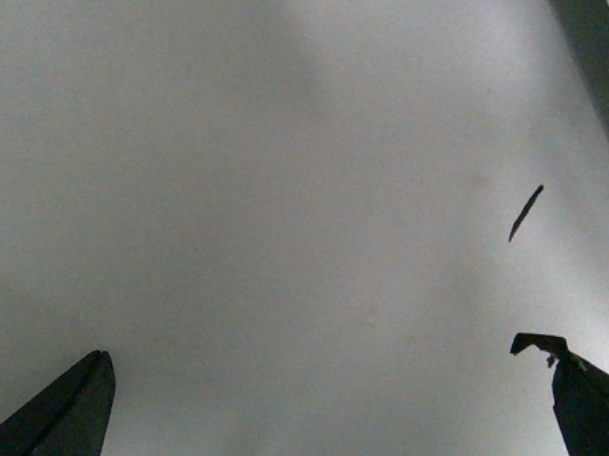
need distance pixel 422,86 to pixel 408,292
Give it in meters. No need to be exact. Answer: 0.05 meters
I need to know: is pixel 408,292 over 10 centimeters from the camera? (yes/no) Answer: yes
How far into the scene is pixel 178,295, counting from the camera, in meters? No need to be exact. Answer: 0.10 meters
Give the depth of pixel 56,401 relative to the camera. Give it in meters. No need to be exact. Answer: 0.08 meters
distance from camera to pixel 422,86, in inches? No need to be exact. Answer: 5 inches
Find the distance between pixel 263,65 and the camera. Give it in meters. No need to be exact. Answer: 0.11 meters
